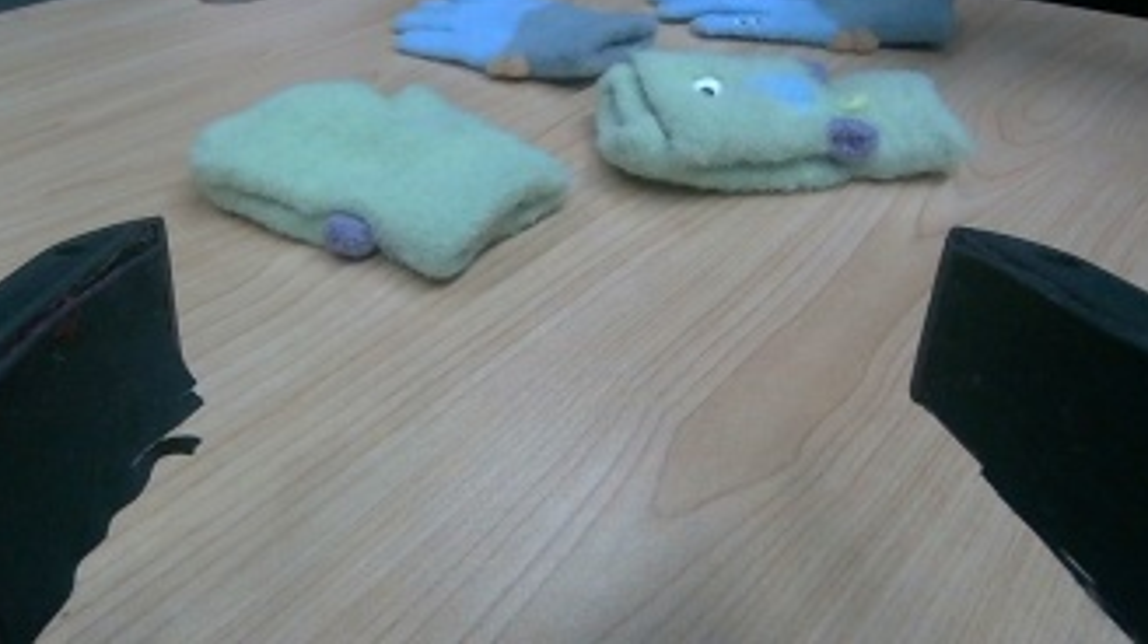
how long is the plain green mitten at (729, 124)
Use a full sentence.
In real life, the plain green mitten at (729, 124) is about 11.7 cm long.
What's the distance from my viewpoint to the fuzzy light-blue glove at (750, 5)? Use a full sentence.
The depth of the fuzzy light-blue glove at (750, 5) is 36.2 cm.
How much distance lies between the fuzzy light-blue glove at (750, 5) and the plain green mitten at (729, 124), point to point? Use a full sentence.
The distance from the fuzzy light-blue glove at (750, 5) to the plain green mitten at (729, 124) is 15.7 cm.
